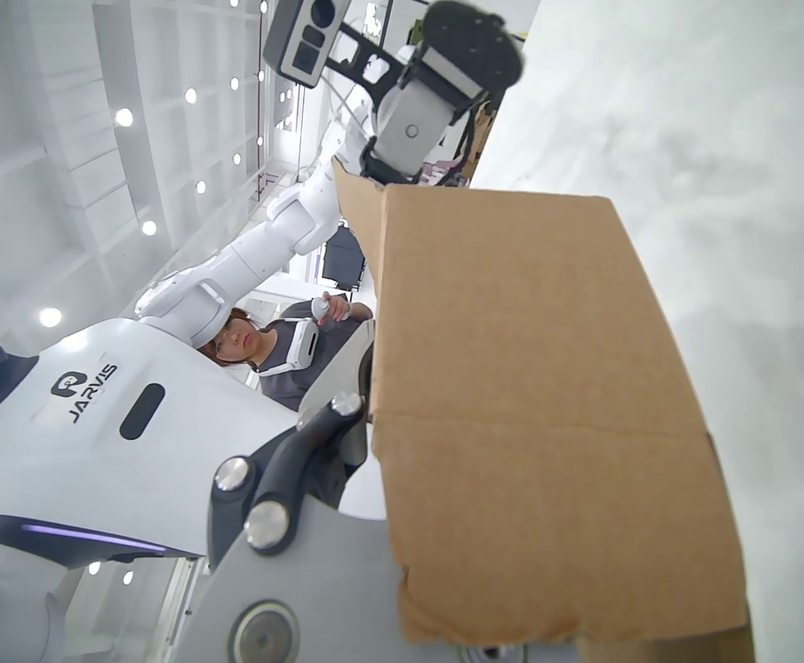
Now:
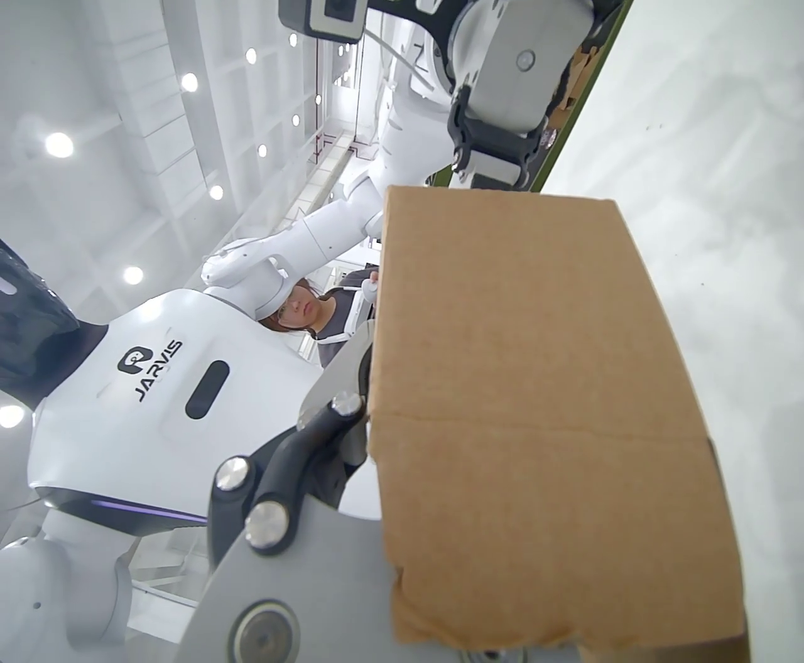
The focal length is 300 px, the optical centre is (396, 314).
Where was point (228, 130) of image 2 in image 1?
[164, 166]
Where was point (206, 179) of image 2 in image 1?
[138, 214]
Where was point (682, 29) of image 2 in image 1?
[543, 100]
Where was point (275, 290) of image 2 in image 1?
[210, 316]
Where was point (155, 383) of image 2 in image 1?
[89, 405]
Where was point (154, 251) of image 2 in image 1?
[75, 290]
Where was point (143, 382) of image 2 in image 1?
[77, 404]
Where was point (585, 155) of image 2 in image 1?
hidden
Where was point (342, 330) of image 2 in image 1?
[284, 360]
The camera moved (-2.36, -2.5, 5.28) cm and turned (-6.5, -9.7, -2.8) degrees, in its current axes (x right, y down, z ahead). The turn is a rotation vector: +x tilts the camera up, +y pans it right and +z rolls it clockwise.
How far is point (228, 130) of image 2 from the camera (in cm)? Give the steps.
Match in image 1: (164, 166)
Lens distortion: too large to triangulate
Depth by eye ≈ 442.9 cm
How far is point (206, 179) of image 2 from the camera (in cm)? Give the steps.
Match in image 1: (138, 214)
Lens distortion: too large to triangulate
Depth by eye ≈ 451.6 cm
